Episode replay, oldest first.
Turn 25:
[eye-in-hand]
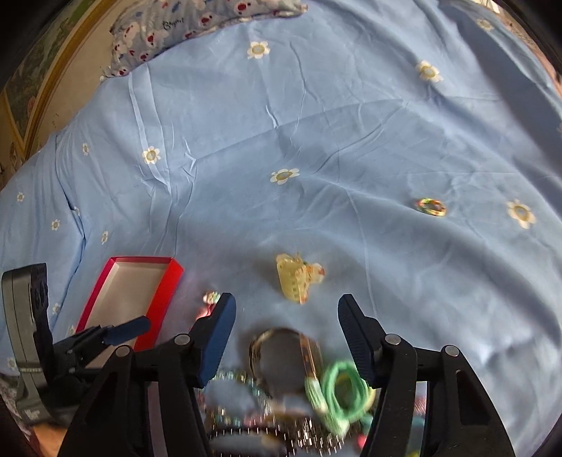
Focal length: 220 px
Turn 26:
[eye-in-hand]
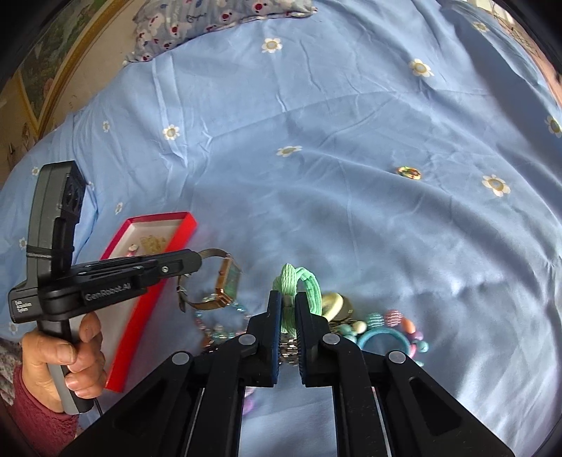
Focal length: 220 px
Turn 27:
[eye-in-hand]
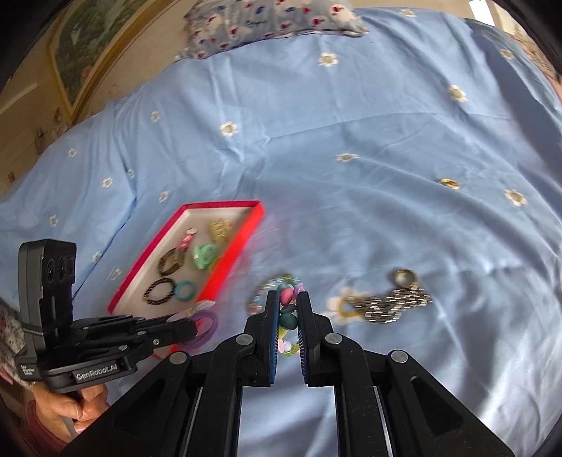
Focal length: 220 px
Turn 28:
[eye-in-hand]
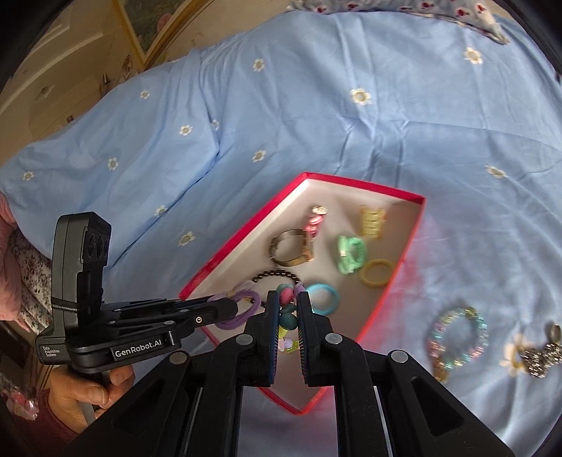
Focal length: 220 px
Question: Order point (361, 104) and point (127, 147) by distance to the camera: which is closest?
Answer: point (361, 104)

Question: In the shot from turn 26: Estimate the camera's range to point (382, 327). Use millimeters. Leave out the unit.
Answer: 134

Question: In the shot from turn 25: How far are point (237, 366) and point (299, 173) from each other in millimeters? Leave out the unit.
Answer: 259

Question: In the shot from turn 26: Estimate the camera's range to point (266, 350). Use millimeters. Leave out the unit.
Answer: 69

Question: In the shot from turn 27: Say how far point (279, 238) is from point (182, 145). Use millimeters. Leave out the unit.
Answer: 509

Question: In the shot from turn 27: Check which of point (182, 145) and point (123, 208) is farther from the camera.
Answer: point (123, 208)

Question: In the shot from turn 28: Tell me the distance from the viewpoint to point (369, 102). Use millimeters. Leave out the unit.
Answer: 381

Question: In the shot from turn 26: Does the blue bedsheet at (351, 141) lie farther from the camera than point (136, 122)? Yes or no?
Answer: no

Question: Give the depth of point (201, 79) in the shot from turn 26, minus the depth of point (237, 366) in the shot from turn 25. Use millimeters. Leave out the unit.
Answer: 232

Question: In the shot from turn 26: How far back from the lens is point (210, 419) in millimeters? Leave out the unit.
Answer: 37

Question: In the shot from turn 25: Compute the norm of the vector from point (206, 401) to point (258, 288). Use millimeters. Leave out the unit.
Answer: 126

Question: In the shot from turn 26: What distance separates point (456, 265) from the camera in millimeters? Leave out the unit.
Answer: 142

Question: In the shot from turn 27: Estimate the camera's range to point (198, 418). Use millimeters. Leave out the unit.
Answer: 40

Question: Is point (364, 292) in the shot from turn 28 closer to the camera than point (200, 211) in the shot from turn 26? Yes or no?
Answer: yes

